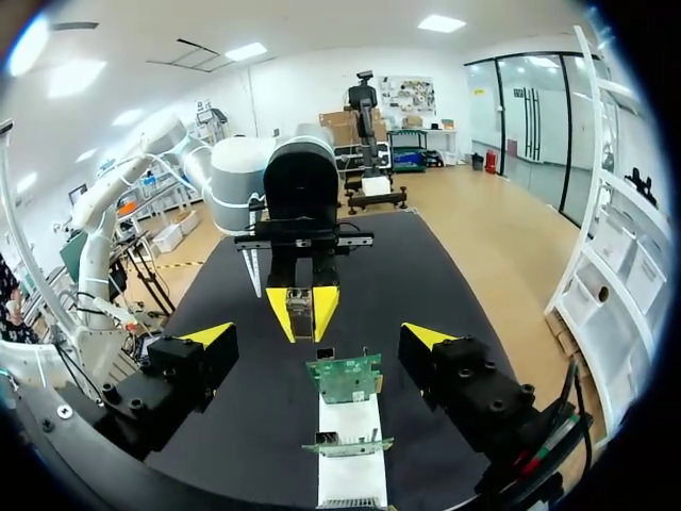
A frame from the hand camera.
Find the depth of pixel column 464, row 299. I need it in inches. Estimated at 14.3 in.
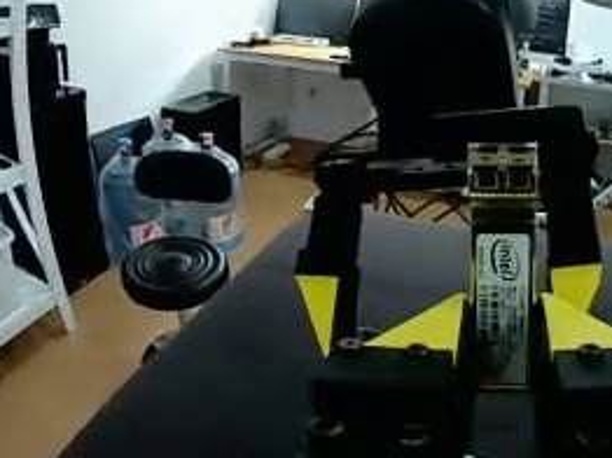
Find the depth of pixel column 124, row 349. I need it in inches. Estimated at 62.0 in.
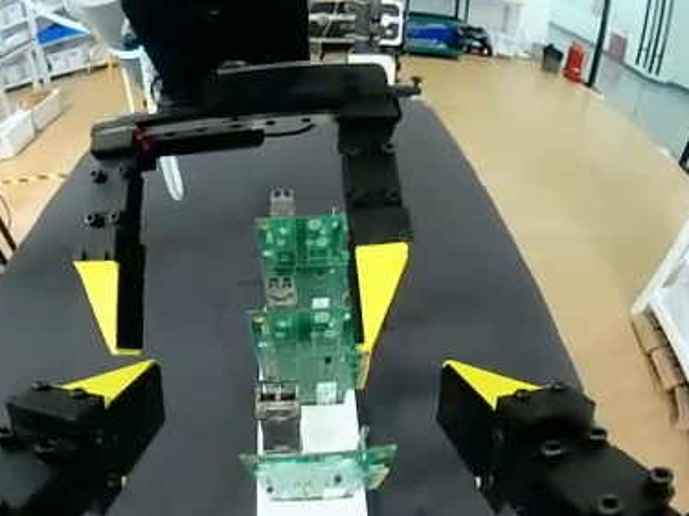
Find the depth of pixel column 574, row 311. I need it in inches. Estimated at 50.2 in.
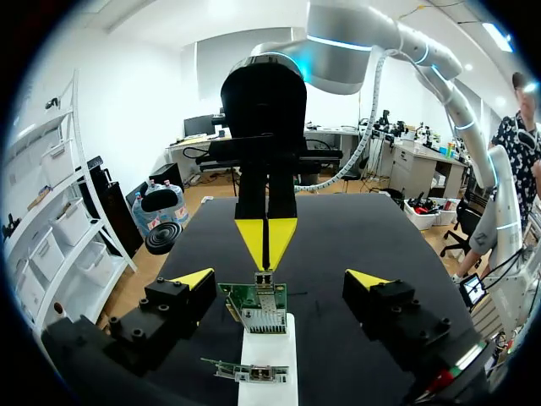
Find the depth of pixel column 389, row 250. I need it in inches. Estimated at 14.0 in.
